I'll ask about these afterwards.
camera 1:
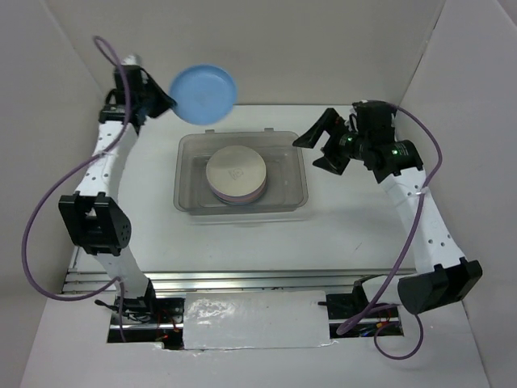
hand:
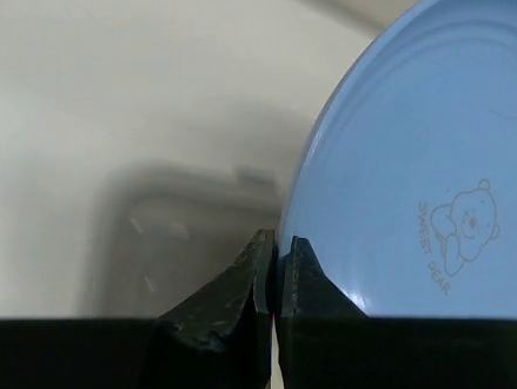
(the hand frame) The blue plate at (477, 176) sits 0.182 m from the camera.
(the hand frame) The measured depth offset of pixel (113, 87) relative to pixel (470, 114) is 0.237 m.
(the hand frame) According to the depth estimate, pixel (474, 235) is 0.187 m from the camera.
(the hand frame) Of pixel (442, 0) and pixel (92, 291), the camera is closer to pixel (442, 0).
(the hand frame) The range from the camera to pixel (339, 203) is 0.158 m.
